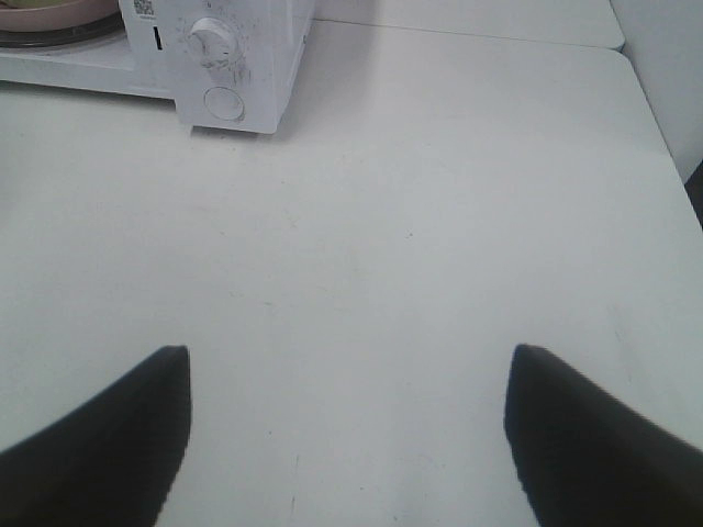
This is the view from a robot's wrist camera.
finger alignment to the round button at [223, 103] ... 0.11 m to the left / 0.01 m up
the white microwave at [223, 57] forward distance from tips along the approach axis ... 0.36 m
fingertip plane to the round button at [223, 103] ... 0.41 m
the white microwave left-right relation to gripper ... Left
